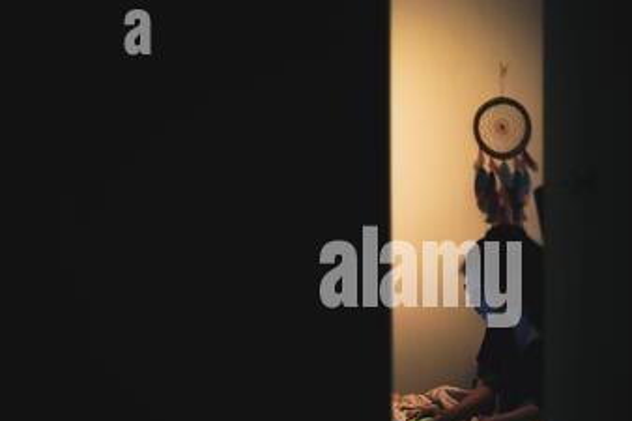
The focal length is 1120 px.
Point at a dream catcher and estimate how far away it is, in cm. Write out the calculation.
Position in the image: (503, 156)
Edge pixels: (502, 64), (503, 221)
Apparent size = sqrt((503 - 502)^2 + (221 - 64)^2) = 157 px
Actual size ≈ 43.3 cm
Depth = focal length * actual size / apparent size = 1120 * 43.3 / 157 = 308.9 cm
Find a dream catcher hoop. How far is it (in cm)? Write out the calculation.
Position in the image: (502, 128)
Edge pixels: (498, 96), (507, 158)
Apparent size = sqrt((507 - 498)^2 + (158 - 96)^2) = 63 px
Actual size ≈ 17.2 cm
Depth = focal length * actual size / apparent size = 1120 * 17.2 / 63 = 305.8 cm
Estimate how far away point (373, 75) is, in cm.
158.6
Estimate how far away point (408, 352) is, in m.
3.039
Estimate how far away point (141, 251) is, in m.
1.566
